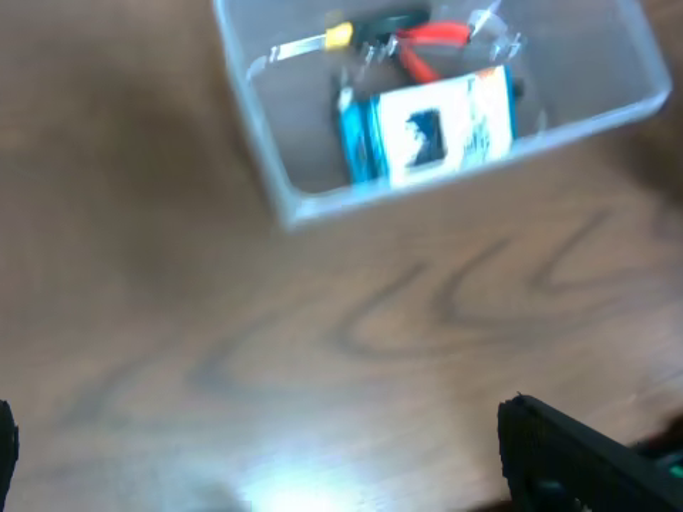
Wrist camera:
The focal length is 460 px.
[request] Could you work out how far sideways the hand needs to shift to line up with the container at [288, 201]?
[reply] Looks like 8 mm right.
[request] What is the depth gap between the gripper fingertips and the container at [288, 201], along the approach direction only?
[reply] That'd be 217 mm.
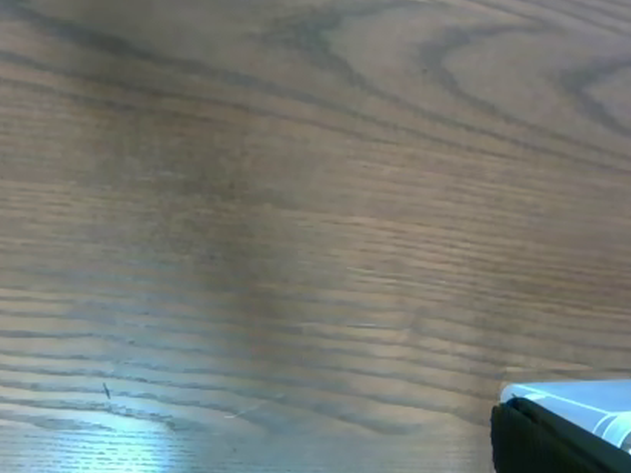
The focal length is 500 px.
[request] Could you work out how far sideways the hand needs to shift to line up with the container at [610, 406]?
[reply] Looks like 260 mm right.
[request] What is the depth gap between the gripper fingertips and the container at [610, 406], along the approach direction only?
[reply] That'd be 201 mm.
